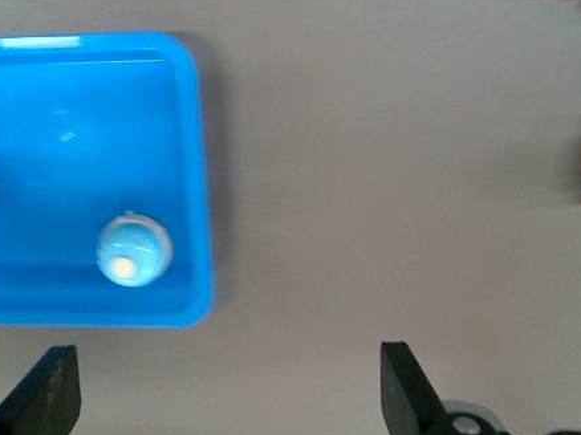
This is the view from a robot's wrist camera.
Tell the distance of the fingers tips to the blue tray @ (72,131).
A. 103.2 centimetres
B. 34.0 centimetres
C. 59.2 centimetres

B

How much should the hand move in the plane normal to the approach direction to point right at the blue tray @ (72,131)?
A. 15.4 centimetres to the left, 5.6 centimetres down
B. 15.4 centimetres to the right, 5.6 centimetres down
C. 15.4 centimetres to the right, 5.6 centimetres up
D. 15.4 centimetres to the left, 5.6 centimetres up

D

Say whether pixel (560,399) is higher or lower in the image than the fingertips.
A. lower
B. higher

A

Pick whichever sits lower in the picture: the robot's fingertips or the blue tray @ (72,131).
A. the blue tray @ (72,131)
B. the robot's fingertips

B

